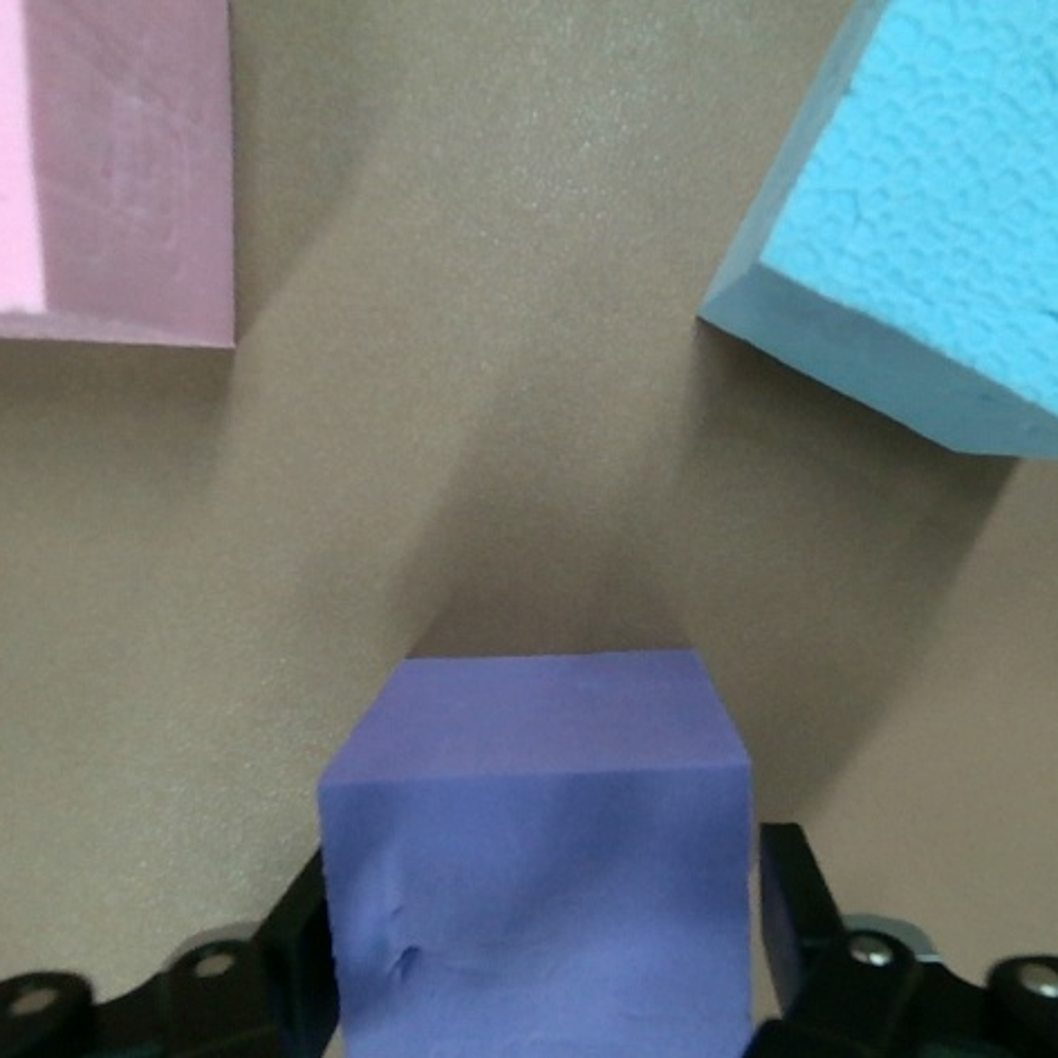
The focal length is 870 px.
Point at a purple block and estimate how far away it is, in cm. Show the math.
Position in the image: (536, 819)
Endpoints: (326, 862), (749, 862)
Apparent size = 749 − 326 = 423 px
Physical size ≈ 5.8 cm
Depth = focal length × physical size ÷ apparent size = 870 × 5.8 ÷ 423 = 11.9 cm
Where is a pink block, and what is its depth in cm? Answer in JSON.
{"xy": [68, 214], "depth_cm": 11.2}
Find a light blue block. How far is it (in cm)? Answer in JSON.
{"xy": [1025, 202], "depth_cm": 10.7}
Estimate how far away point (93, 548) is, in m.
0.170
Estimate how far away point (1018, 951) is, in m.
0.189
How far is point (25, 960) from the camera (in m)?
0.182
